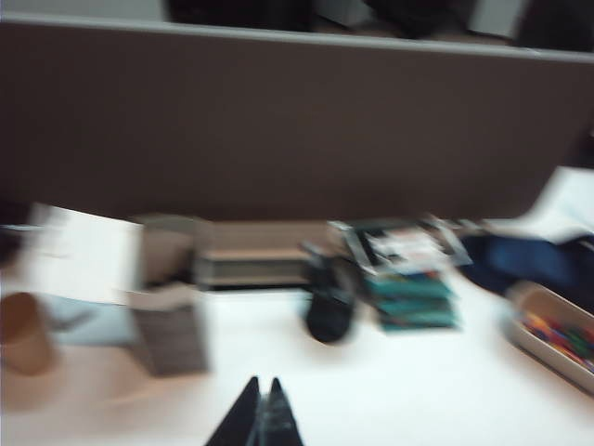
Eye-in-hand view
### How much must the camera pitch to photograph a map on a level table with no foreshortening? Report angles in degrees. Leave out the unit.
47

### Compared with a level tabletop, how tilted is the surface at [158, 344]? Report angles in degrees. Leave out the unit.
88

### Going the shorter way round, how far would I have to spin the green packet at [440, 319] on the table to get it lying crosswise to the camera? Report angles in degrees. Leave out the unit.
5

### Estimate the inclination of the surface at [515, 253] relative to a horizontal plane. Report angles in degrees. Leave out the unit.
18

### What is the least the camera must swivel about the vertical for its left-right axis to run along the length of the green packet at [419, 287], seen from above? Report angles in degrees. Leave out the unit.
4

